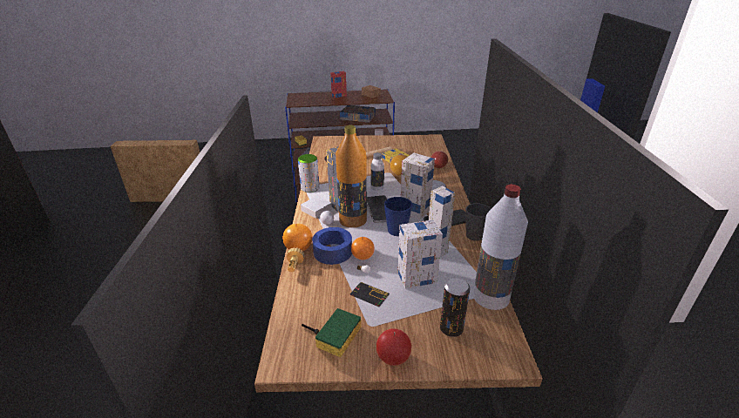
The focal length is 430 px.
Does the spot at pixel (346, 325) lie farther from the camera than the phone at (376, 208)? no
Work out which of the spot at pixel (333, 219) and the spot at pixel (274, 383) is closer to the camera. spot at pixel (274, 383)
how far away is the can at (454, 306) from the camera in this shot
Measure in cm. 89.7
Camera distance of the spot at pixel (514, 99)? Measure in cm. 147.1
